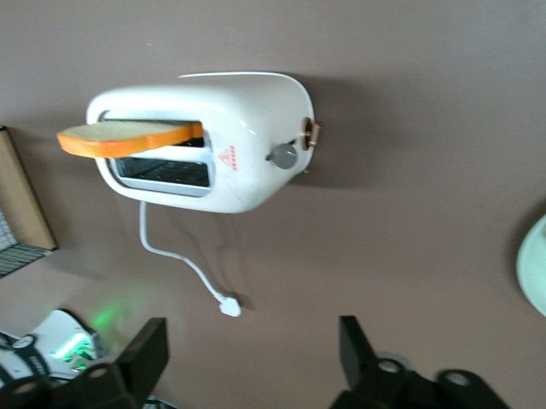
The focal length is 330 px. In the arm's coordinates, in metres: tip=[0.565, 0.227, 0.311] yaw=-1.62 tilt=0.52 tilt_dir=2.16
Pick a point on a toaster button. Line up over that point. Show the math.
Toaster button: pixel (282, 156)
Where the gripper would land: (373, 150)
Offset right in the picture ≈ -0.060 m
Offset up in the picture ≈ 0.026 m
Picture right, in the arm's axes = (cos(yaw), sin(yaw)) = (cos(-1.62), sin(-1.62)) = (-0.049, -0.999)
Picture up, in the arm's axes = (-sin(yaw), cos(yaw)) = (0.999, -0.049)
Move = offset right · picture right + offset up · picture up = -0.060 · (-0.049, -0.999) + 0.026 · (0.999, -0.049) = (0.029, 0.059) m
Target = tip + move = (0.565, 0.227) + (0.029, 0.059) = (0.594, 0.286) m
Length of the move = √(0.029² + 0.059²) = 0.066 m
Already lined up (within 0.02 m)? 0.066 ≥ 0.02, so no
